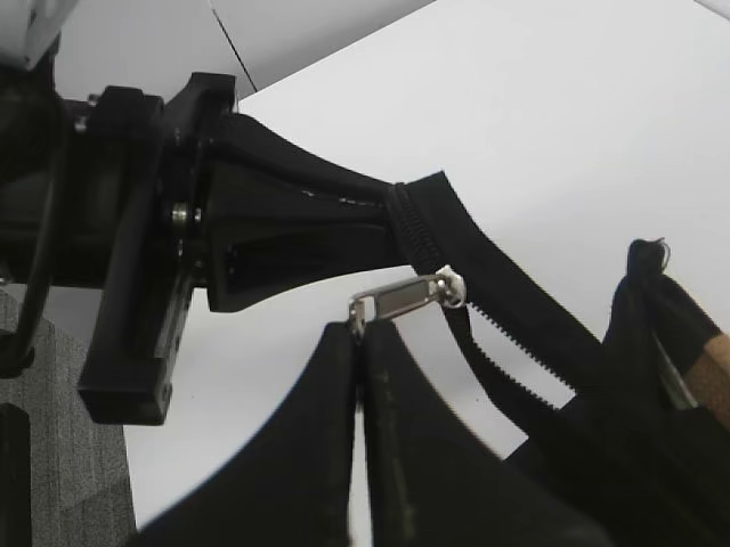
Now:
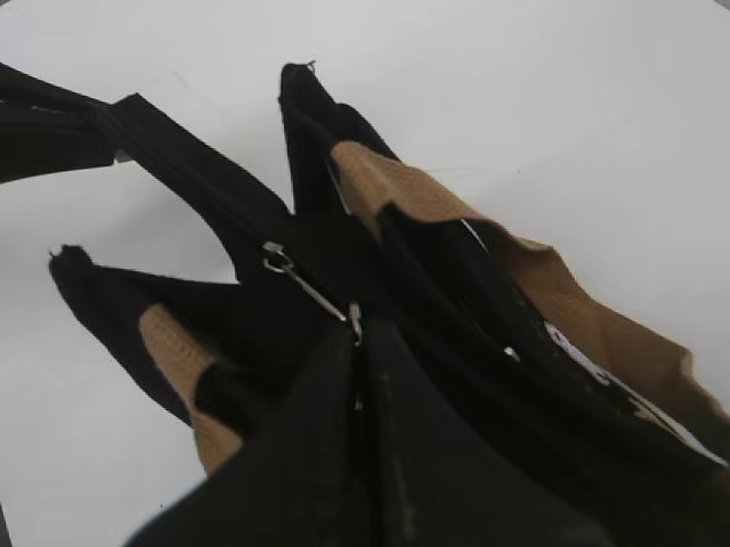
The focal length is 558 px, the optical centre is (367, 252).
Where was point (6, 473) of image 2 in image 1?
out of view
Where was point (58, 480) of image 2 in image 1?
out of view
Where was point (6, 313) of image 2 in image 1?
[213, 412]
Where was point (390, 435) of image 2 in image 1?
on the gripper
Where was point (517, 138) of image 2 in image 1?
out of view
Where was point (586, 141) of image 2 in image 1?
out of view
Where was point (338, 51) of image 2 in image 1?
[554, 181]
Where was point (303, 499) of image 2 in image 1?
on the gripper
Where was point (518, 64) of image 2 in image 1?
out of view
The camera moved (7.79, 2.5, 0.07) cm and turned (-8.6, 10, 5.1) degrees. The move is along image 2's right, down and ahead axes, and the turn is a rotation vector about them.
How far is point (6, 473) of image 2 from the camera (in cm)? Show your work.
In image 1: out of view, so can't triangulate
Estimated depth ≈ 33.9 cm
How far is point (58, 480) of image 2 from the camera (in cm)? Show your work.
In image 1: out of view, so can't triangulate
Estimated depth ≈ 33.0 cm
